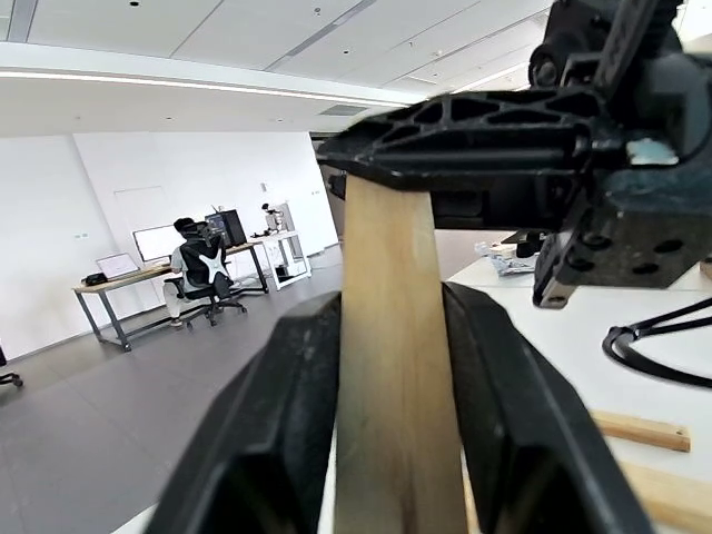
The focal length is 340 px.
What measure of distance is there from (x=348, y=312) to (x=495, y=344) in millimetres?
38

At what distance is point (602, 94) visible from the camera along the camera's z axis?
0.098 meters

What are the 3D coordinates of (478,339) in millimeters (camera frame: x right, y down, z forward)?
(21, 11, 67)

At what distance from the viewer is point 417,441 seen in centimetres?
7.7

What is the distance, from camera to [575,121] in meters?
0.091

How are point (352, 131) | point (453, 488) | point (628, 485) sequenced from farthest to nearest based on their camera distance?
point (352, 131) → point (453, 488) → point (628, 485)

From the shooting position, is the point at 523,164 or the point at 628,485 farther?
the point at 523,164

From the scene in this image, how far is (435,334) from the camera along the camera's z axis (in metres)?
0.084

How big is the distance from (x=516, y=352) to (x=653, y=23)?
103 millimetres

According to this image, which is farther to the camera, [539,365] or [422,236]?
[422,236]

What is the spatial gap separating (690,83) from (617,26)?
27 mm

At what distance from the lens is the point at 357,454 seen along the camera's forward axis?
0.253ft

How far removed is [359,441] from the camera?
0.256 feet

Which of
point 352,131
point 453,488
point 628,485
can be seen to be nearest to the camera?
point 628,485

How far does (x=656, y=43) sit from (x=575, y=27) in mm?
77

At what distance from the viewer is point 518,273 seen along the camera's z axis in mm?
771

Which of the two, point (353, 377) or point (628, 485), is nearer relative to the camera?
point (628, 485)

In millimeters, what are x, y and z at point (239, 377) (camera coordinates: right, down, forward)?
(-25, 17, 62)

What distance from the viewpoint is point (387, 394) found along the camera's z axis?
0.265 feet

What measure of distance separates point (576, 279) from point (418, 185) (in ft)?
0.199

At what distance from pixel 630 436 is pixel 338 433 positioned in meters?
0.338

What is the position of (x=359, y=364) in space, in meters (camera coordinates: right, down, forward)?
(-0.003, 0.020, 0.083)

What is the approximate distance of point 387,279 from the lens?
90 mm
